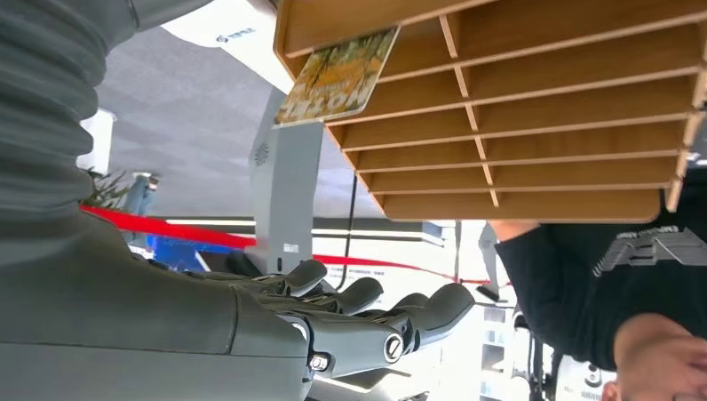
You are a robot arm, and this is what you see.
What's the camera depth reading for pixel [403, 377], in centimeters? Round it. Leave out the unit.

531

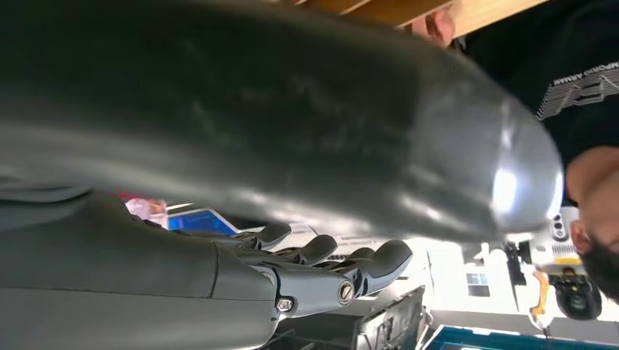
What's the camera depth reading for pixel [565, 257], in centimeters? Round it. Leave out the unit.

140

